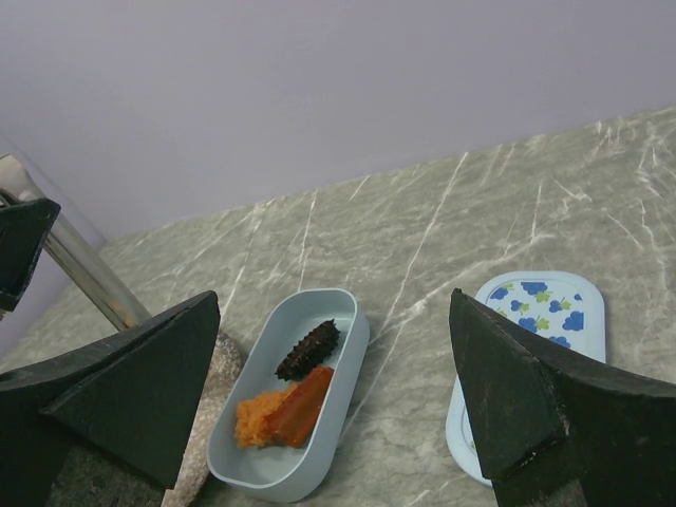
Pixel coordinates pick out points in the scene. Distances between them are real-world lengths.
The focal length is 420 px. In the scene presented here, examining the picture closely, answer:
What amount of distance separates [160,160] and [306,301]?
468 millimetres

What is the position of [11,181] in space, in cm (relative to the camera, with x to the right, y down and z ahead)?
(-24.0, -5.0, 29.4)

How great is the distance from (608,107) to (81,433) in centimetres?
59.6

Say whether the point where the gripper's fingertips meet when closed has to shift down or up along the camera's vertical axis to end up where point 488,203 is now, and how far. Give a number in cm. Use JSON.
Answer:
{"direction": "up", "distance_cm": 7.4}

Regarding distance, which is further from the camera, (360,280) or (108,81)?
(108,81)

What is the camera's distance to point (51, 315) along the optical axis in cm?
75.0

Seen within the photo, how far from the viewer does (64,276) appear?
0.838 m

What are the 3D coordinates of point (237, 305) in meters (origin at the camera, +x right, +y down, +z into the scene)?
(-0.141, 0.070, 0.537)

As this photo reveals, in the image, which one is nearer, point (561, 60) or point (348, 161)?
point (561, 60)

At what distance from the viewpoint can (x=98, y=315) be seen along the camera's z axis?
67.3cm

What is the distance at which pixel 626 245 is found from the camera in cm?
36.4

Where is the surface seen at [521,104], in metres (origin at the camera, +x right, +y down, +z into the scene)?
(0.221, -0.185, 0.519)

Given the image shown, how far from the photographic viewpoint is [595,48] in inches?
18.04

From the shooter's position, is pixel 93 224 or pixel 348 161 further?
pixel 93 224

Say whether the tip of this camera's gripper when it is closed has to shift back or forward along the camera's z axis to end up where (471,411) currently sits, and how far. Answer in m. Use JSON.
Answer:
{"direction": "back", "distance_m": 0.026}

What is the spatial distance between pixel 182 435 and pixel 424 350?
282mm

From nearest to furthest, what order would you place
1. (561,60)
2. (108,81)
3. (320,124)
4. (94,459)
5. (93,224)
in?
(94,459), (561,60), (320,124), (108,81), (93,224)

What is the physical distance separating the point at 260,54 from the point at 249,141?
0.141 meters

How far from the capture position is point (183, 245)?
732mm

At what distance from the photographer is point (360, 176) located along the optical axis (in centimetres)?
65.0

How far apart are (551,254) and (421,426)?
20.2 centimetres

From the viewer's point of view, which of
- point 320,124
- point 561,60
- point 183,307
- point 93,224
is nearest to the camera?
point 183,307

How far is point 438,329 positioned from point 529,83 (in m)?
0.330

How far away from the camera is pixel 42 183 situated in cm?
83.3

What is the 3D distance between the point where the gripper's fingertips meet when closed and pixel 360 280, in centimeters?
32.6

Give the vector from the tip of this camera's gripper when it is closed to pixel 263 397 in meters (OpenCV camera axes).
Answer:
(-0.066, 0.107, 0.206)

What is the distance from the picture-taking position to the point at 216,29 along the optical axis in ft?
1.798
